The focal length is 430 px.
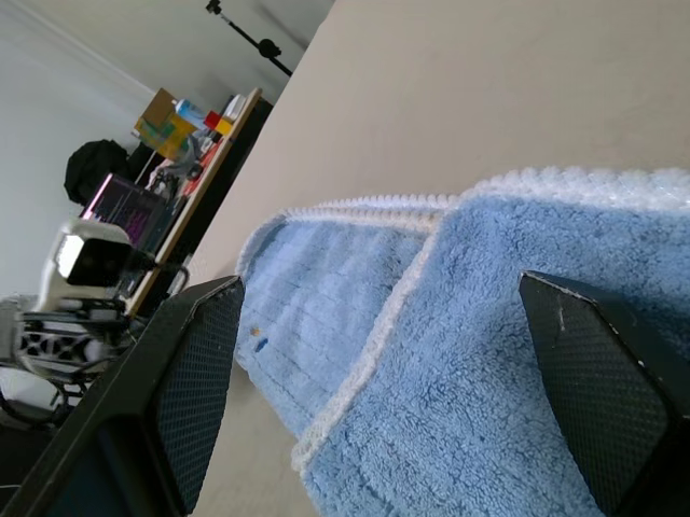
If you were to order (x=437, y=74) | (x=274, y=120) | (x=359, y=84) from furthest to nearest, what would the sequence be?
1. (x=274, y=120)
2. (x=359, y=84)
3. (x=437, y=74)

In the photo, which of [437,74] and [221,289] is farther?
[437,74]

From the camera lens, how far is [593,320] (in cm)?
7.1

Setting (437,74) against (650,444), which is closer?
(650,444)

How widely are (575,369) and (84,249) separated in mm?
322

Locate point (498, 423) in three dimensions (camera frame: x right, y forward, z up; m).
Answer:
(0.035, 0.092, -0.036)

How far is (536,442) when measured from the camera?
0.086 m

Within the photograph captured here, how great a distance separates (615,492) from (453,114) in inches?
7.58

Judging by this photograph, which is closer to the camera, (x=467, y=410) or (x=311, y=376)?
(x=467, y=410)

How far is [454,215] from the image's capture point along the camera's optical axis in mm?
125

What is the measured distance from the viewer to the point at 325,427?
123 millimetres

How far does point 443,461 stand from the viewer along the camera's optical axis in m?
0.096

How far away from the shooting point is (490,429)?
0.093m

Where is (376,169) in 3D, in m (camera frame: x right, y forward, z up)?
(0.024, 0.263, 0.056)

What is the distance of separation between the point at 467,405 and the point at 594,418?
3.2 cm

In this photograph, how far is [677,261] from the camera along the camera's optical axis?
0.085m

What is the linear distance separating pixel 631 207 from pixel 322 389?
124 millimetres

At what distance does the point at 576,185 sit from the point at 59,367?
31.6cm

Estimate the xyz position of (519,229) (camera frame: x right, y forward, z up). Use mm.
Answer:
(47, 111, 8)

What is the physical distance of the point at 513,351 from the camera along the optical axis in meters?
0.097

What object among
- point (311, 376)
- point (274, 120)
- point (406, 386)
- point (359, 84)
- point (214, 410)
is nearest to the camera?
point (214, 410)

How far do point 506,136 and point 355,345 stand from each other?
108 mm

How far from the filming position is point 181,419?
6.5 cm
